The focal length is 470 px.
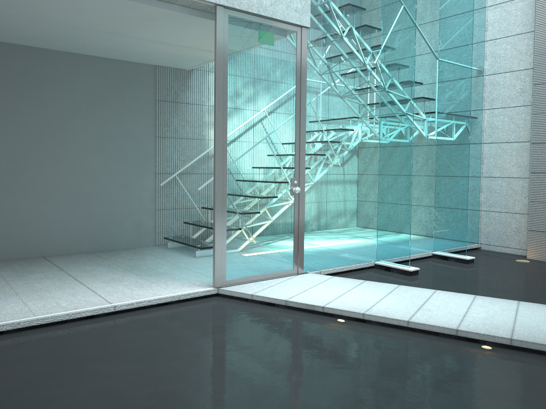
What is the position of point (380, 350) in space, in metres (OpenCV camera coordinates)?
(0.56, 0.85, 2.47)

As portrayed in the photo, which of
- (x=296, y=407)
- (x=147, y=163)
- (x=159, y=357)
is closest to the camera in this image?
(x=296, y=407)

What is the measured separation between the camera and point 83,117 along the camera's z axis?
4.75 meters

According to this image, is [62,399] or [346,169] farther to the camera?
[346,169]

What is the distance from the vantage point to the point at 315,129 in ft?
13.1

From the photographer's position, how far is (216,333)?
106 inches

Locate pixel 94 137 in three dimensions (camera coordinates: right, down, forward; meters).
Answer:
(-1.82, -0.52, 4.83)

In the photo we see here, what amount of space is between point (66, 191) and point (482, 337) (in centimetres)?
390

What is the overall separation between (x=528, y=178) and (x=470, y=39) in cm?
171

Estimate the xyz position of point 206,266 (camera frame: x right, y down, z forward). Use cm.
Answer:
(-59, 70, 422)

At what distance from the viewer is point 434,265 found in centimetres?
469

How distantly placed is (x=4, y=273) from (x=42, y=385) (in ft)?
7.09

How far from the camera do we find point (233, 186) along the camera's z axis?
3.53 metres

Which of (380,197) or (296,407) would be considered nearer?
(296,407)

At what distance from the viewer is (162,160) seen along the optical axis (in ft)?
17.3

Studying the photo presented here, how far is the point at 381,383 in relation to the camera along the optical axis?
2.09 m

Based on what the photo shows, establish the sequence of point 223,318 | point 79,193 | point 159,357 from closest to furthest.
point 159,357 < point 223,318 < point 79,193

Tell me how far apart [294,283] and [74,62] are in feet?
10.1

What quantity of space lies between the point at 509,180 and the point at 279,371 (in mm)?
4297

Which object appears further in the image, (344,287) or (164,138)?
(164,138)

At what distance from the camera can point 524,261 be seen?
4.97m

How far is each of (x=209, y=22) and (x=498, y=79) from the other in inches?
143

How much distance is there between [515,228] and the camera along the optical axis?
537 centimetres
